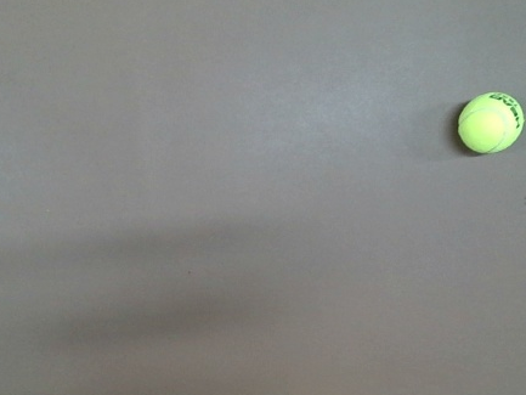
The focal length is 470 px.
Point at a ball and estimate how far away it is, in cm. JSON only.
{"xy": [491, 120], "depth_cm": 50.5}
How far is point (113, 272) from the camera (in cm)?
62.0
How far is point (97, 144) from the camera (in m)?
0.585
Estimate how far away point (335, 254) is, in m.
0.602
